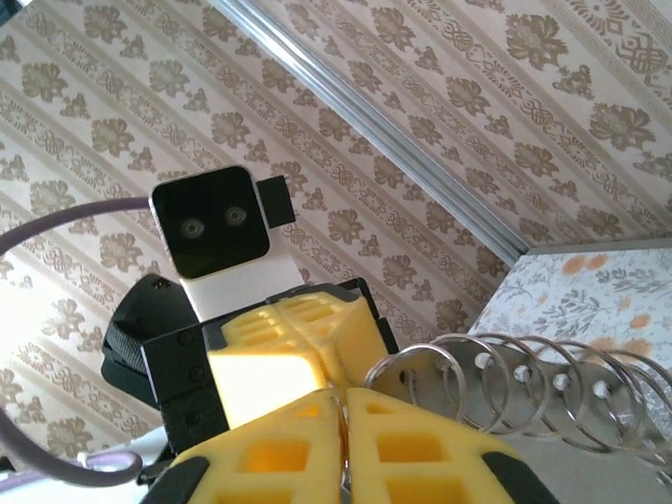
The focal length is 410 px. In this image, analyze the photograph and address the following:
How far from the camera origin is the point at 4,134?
65.9 cm

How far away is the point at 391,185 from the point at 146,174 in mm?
441

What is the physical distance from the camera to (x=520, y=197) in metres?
0.688

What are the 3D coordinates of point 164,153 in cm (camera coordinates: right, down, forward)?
(-30.4, -17.0, 71.1)

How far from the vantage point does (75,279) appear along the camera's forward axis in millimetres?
675

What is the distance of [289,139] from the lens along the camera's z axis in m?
0.755

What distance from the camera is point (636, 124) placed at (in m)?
0.430

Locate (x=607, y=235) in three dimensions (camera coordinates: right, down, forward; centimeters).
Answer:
(40.7, -2.4, 61.6)

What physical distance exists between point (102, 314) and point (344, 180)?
48.2cm

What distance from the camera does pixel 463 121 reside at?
619 millimetres

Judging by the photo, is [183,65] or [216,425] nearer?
[216,425]

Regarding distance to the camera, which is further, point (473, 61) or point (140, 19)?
point (140, 19)

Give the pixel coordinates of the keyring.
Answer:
(462, 362)

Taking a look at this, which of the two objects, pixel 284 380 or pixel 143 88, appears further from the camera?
pixel 143 88

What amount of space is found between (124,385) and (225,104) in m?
0.603

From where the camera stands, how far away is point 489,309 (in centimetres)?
72.9

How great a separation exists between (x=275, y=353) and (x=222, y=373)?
0.019 metres

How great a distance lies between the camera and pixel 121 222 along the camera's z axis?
2.273ft
